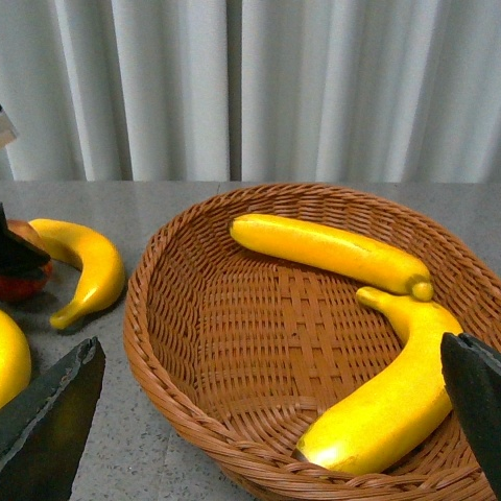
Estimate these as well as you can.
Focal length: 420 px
- the bent banana @ 356,256 grip opening: 0.04 m.
- sensor-to-bent banana @ 356,256 distance: 0.36 m.
- longest side of the bent banana @ 356,256: 0.18 m.
